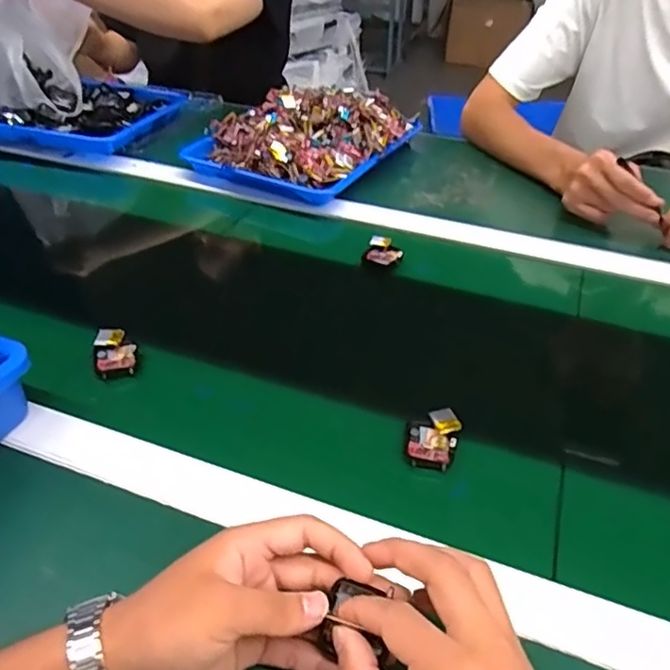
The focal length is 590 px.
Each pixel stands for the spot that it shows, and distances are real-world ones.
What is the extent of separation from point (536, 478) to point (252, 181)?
0.51 metres

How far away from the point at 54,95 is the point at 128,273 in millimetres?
511

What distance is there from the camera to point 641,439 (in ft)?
4.06

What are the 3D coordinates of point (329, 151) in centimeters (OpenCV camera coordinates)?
(-0.7, -24.4, 78.0)

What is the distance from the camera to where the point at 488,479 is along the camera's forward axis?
42.5 cm

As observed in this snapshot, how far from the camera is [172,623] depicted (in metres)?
0.28

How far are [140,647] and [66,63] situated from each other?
0.87 meters

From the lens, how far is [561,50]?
2.782 feet

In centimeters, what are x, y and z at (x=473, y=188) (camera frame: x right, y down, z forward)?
(18.7, -19.8, 79.3)

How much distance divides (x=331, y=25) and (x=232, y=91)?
0.63m

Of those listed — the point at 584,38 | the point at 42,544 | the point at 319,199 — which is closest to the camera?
the point at 42,544

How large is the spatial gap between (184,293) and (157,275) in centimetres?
7.9

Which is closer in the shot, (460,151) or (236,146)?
(236,146)

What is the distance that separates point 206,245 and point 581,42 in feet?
2.83

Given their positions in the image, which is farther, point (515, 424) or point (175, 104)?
point (515, 424)

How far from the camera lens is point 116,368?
502 mm

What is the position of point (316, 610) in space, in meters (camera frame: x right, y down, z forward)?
(-0.009, 0.140, 0.300)

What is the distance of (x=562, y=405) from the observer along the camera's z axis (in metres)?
1.01

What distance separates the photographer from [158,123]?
2.907 feet

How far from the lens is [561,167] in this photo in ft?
2.53

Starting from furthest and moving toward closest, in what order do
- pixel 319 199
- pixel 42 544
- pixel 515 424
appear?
pixel 515 424 > pixel 319 199 > pixel 42 544

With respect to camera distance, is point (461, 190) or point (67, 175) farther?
point (67, 175)

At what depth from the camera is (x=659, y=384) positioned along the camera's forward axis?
1.21m
